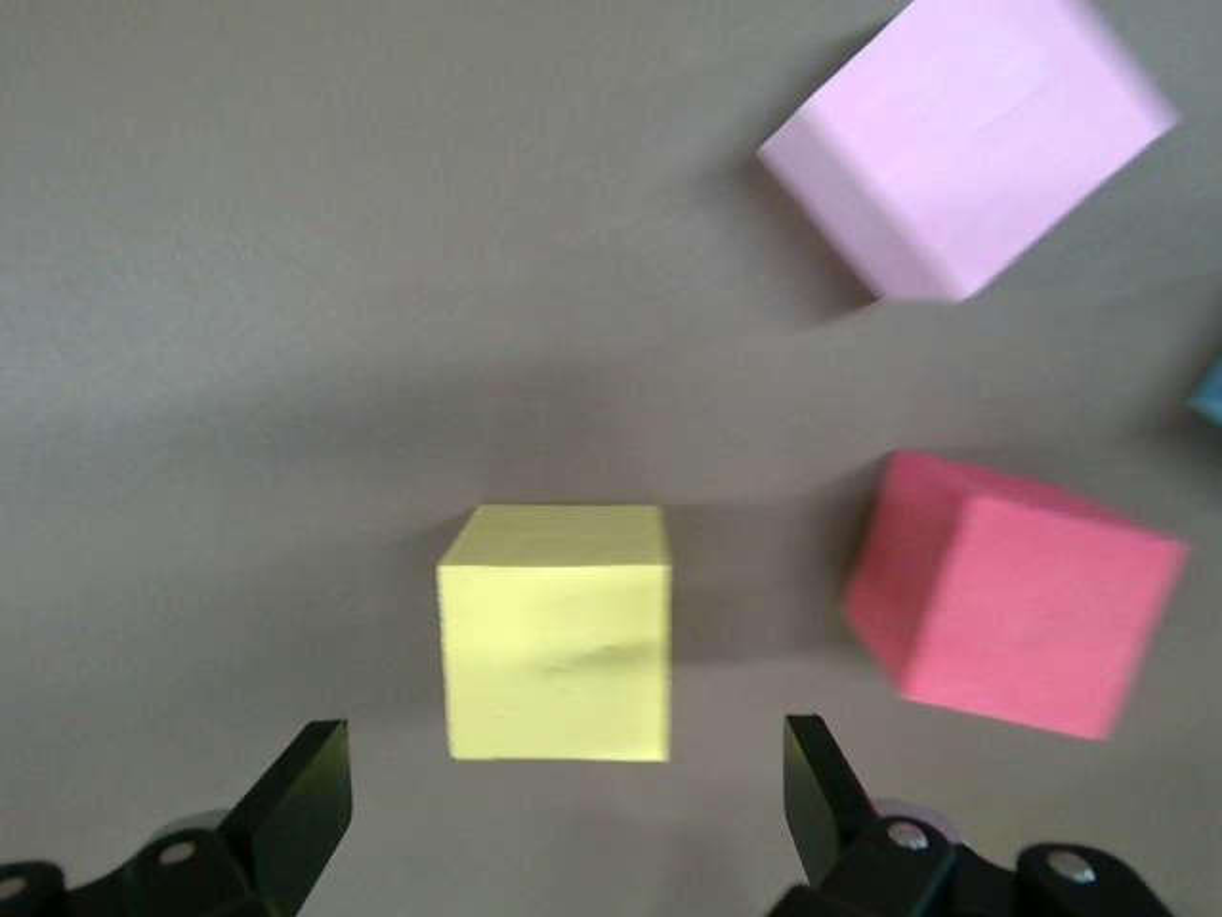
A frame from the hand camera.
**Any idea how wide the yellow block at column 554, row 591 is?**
about 6.2 cm

